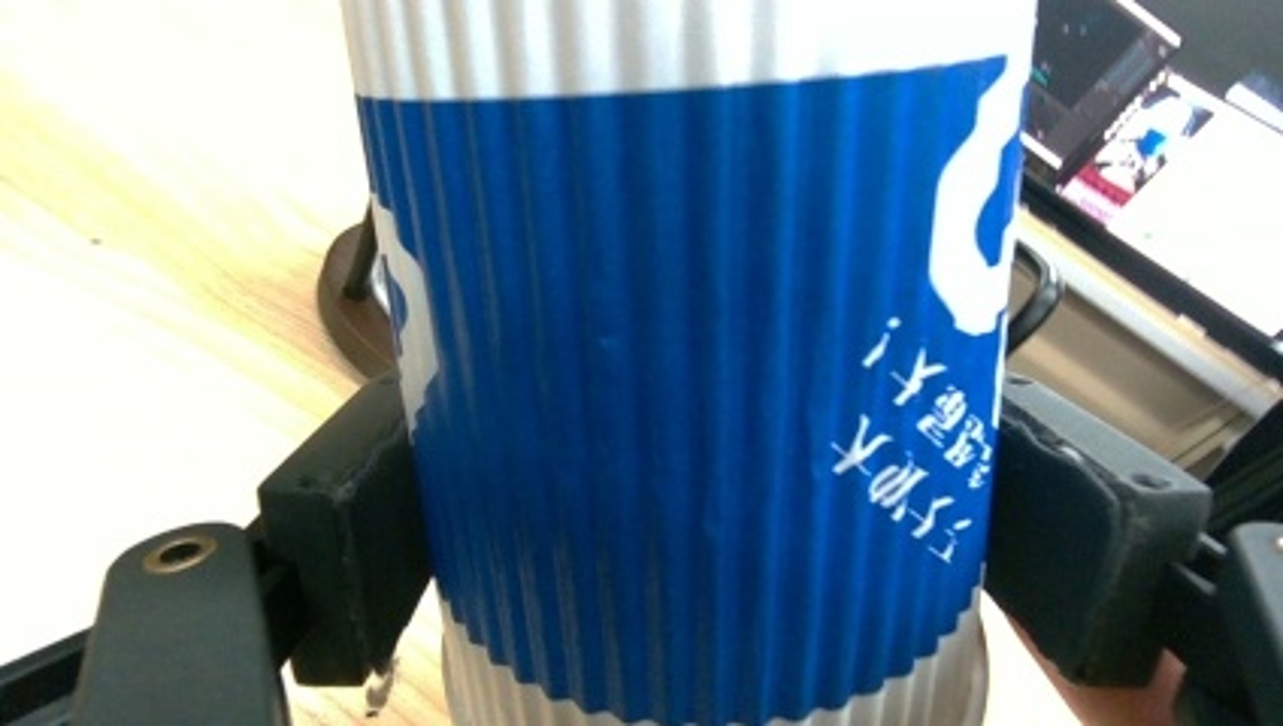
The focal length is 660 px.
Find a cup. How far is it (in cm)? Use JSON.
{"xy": [682, 364], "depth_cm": 4.9}
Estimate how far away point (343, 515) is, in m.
0.063
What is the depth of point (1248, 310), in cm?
161.4
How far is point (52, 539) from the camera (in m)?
0.127
